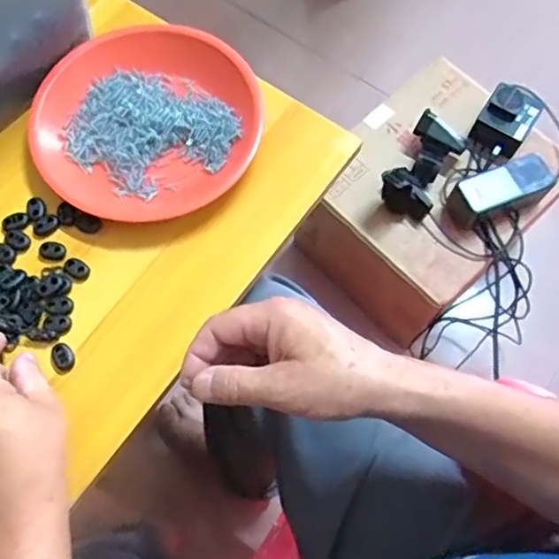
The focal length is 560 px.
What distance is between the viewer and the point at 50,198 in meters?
0.473

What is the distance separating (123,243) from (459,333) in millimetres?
648

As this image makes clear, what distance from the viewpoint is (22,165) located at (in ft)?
1.597

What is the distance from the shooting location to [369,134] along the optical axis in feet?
2.667

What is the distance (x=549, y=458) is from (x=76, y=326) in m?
0.348

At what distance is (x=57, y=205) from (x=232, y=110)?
0.558ft

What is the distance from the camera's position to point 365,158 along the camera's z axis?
31.73 inches

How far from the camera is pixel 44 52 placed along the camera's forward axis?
1.570ft

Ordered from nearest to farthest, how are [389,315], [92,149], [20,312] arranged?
[20,312] → [92,149] → [389,315]

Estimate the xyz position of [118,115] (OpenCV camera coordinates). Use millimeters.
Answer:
(-141, -145, 494)

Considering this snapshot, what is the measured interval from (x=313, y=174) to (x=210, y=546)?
0.602 meters

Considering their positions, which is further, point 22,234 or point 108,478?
point 108,478

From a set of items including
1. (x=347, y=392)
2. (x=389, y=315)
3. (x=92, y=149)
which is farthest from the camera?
(x=389, y=315)

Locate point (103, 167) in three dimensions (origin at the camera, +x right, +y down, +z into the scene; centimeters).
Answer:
(-15.2, -9.7, 48.6)

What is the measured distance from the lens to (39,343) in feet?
1.425

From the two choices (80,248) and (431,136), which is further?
(431,136)

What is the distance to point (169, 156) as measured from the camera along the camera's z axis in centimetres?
48.7

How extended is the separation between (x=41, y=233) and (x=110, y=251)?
0.200 feet

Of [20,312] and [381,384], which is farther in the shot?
[20,312]

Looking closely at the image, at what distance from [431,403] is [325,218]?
499 millimetres

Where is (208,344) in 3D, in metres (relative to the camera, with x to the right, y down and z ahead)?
(-0.046, 0.042, 0.360)

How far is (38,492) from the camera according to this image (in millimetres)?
339

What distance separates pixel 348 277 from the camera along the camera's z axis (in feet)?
3.053
